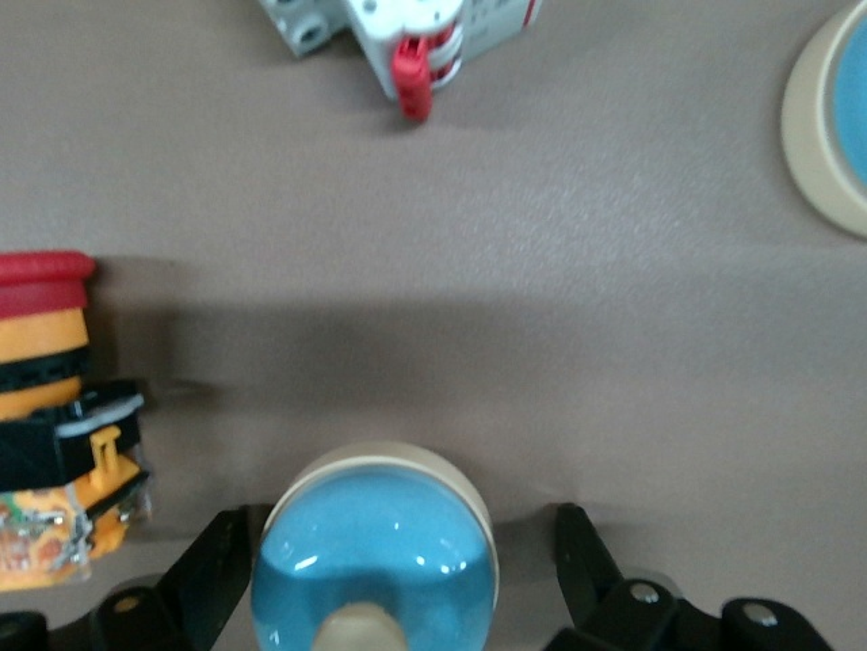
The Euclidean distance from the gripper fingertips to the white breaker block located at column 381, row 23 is 13 cm.
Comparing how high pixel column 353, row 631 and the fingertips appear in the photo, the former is lower.
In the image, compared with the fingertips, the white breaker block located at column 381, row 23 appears higher.
